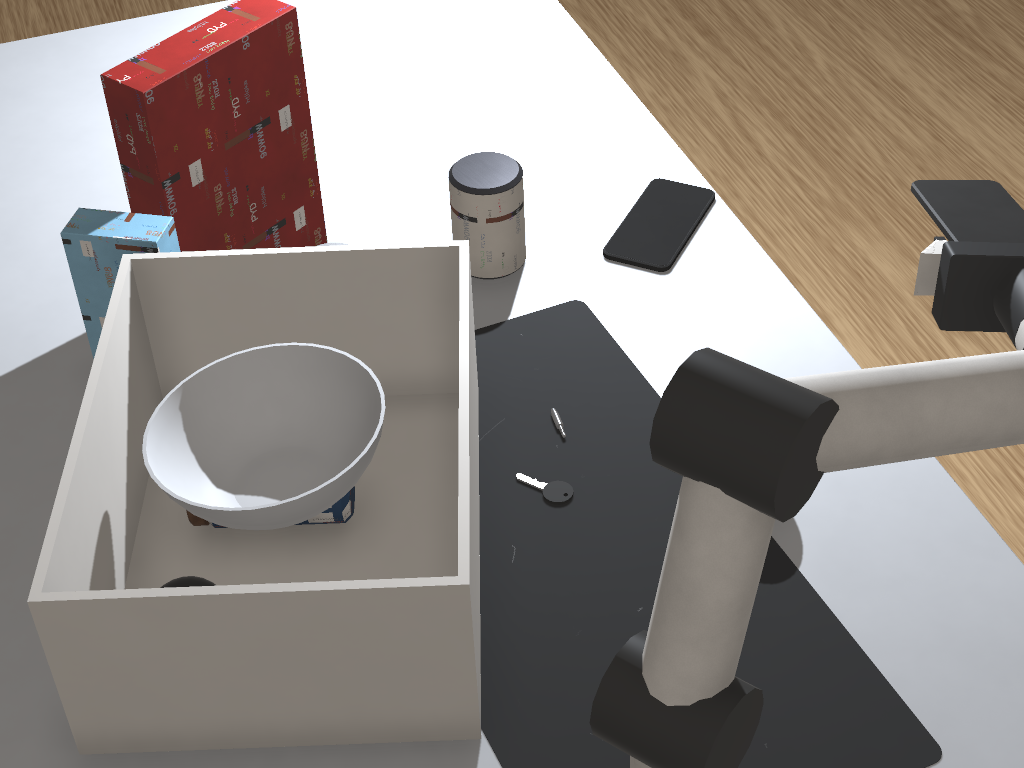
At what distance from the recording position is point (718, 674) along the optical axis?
3.121 feet

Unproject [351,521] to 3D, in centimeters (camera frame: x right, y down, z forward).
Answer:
(-13.7, 11.7, 137.5)

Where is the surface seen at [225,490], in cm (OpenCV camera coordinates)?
(-23.3, 8.7, 131.3)

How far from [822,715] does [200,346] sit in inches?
25.04

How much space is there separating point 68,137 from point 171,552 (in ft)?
2.324

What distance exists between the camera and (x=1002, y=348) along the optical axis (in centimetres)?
266.8

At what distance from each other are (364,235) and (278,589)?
0.676 meters

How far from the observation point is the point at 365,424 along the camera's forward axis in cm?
131.2

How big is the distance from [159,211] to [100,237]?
89 mm

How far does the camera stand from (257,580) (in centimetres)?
132.7

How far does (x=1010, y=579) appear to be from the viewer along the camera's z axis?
1305mm

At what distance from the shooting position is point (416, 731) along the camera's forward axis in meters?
1.194

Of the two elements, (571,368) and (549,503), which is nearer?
(549,503)

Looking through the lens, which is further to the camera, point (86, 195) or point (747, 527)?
point (86, 195)

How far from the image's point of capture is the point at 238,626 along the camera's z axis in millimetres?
1114

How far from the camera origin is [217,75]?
1465mm

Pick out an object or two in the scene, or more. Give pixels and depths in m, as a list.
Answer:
- bowl (266, 435): 1.353 m
- phone (659, 225): 1.683 m

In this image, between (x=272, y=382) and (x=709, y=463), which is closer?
(x=709, y=463)
